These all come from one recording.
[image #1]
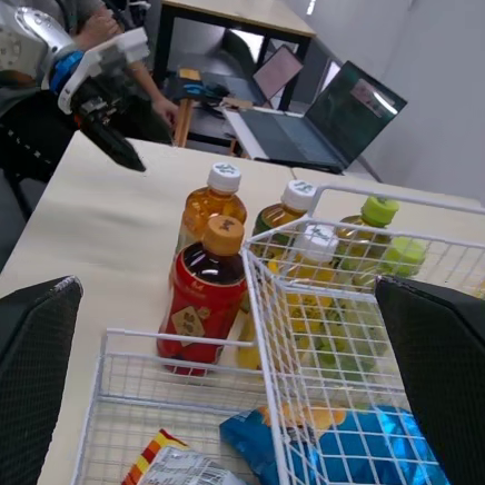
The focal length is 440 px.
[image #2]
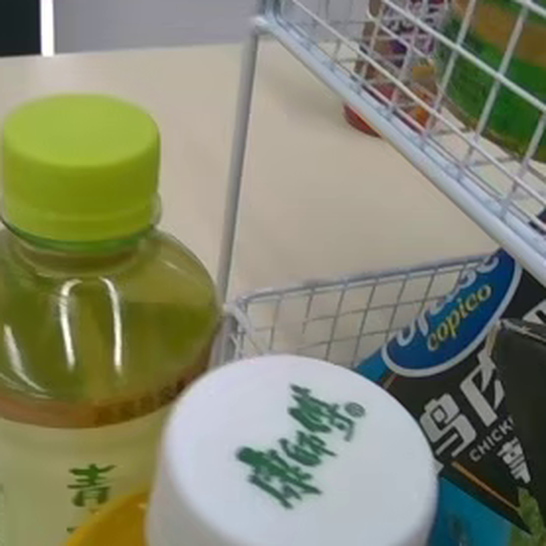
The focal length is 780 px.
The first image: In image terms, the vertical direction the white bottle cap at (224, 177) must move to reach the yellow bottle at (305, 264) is down.
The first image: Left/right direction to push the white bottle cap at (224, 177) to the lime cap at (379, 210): right.
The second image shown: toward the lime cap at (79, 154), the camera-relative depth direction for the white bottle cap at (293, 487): farther
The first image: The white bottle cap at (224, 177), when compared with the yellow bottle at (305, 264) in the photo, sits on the left.
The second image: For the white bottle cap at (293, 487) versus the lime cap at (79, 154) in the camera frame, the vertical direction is down.
